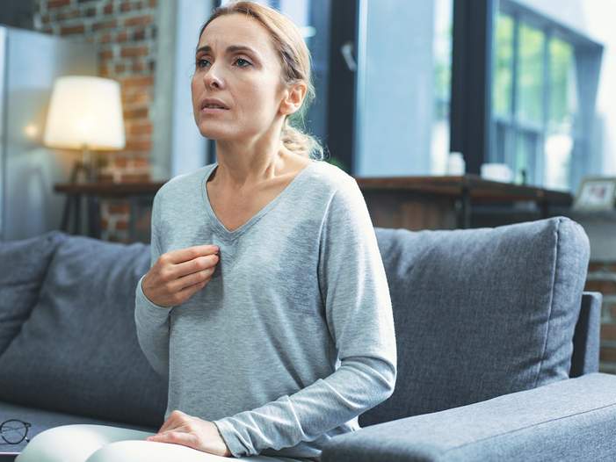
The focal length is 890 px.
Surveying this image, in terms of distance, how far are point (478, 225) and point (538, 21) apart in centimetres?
94

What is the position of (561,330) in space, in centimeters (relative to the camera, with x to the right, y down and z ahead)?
(47, 18, 164)

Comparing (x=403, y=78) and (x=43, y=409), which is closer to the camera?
(x=43, y=409)

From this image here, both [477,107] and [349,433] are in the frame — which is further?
[477,107]

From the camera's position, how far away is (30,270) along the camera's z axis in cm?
241

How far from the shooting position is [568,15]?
12.3 ft

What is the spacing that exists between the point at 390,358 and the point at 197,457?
33 centimetres

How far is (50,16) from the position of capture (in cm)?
520

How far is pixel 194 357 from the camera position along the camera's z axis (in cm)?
149

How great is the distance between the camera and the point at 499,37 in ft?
12.9

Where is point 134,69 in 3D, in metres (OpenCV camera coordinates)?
(-0.93, -0.87, 4.82)

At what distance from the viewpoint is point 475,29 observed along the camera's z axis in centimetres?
393

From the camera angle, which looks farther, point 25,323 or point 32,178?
point 32,178

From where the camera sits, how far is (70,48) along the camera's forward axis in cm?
479

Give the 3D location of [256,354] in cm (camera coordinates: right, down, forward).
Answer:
(-8, 20, 143)

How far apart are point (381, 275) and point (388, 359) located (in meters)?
0.14

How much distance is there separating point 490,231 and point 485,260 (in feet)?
0.34

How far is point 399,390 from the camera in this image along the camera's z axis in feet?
5.68

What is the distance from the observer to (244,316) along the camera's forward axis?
1448mm

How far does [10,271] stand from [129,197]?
1824 mm

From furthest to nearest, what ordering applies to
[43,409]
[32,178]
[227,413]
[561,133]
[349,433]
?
1. [32,178]
2. [561,133]
3. [43,409]
4. [227,413]
5. [349,433]

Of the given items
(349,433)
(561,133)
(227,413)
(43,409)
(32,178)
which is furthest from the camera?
(32,178)

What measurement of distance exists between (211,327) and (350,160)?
9.48ft
